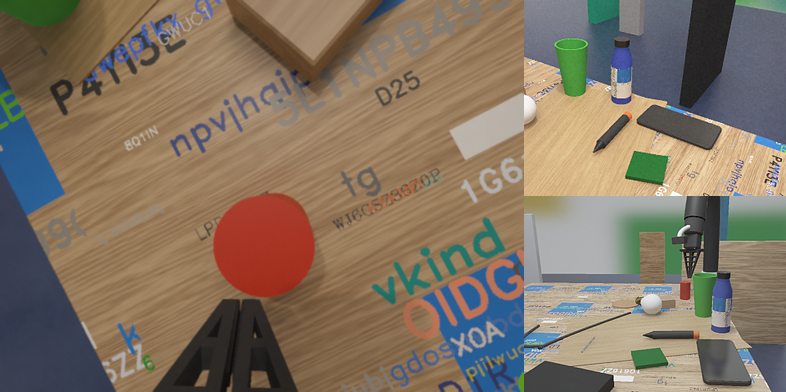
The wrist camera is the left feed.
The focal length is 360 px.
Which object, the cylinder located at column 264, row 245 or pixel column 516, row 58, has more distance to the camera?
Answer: Pixel column 516, row 58
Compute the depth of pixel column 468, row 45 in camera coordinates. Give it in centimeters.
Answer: ~17.2 cm
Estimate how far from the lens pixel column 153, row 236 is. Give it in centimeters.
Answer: ~18.9 cm
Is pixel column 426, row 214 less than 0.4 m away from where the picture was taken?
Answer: Yep
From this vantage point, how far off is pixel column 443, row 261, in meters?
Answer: ~0.175 m
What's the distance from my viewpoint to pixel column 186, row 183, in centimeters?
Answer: ~18.7 cm
